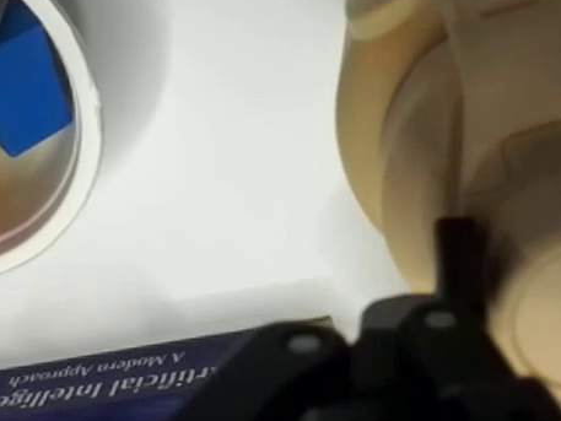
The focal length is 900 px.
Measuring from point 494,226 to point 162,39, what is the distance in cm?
27.7

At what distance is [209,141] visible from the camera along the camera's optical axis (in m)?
0.42

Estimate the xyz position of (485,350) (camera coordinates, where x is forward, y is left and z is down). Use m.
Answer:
(0.116, -0.027, 0.018)

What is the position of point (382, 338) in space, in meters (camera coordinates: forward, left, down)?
(0.129, -0.015, 0.018)

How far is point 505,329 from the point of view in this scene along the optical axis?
145 mm

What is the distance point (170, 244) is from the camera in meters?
0.45

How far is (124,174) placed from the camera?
43.5 cm

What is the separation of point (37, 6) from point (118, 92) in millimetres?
78

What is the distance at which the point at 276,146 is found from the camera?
42.0cm

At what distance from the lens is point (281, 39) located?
1.303ft

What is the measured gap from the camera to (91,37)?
0.41 metres

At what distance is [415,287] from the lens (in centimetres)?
18.3

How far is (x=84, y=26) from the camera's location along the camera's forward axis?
40.5 cm

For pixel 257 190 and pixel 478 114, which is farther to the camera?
pixel 257 190

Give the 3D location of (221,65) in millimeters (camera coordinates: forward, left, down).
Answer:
(406, 25, -64)

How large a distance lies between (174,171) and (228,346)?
0.304 feet

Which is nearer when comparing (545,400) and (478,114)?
(545,400)

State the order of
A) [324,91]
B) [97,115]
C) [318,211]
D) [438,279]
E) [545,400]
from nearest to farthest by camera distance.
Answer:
[545,400]
[438,279]
[97,115]
[324,91]
[318,211]

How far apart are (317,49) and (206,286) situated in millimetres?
135

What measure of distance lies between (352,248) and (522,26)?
28.1 cm

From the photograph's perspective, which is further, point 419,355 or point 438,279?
point 438,279

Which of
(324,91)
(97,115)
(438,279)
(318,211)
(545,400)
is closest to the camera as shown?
(545,400)

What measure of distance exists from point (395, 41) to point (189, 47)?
22.8cm
